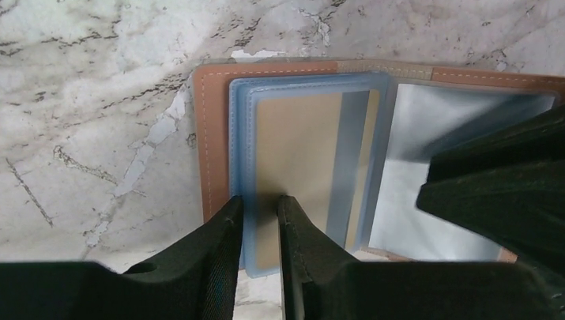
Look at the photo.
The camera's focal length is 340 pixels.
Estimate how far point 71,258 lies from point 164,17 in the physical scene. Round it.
~11 centimetres.
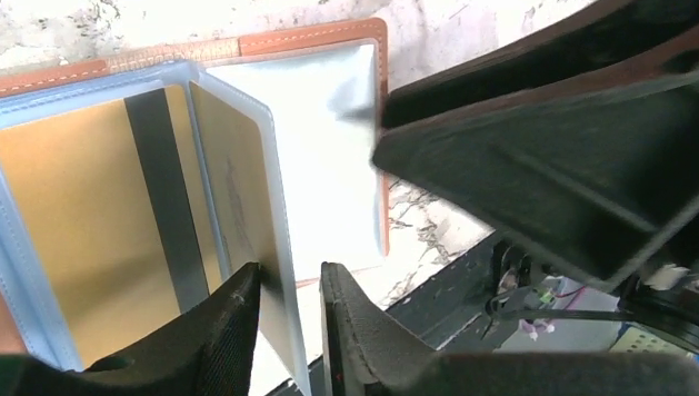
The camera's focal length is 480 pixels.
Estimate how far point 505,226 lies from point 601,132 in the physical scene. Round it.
~4 centimetres.
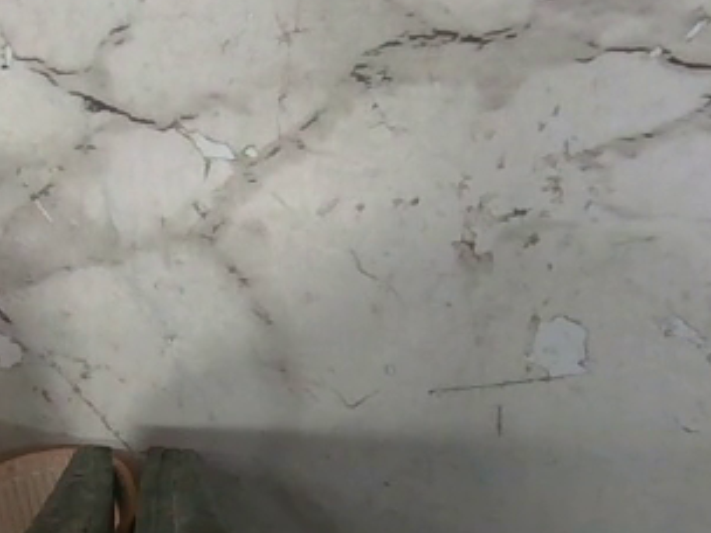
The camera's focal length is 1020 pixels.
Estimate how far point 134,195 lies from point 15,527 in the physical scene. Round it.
~6 centimetres.
